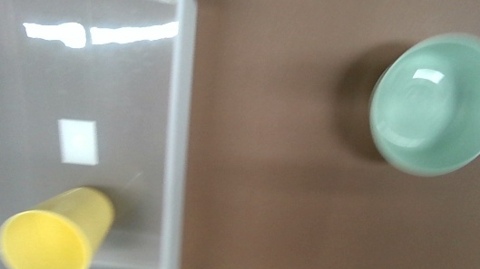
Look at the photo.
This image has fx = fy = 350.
depth of the small white label
Tell me briefly.
0.359 m, roughly.
depth of the yellow cup
Tell me briefly.
0.332 m, roughly.
Estimate the real-world distance between the yellow cup at pixel (49, 245) and the small white label at pixel (79, 140). Tell me briefly.
approx 0.107 m
I'd like to know the width of the small white label. Tell me briefly.
I'd estimate 0.039 m.
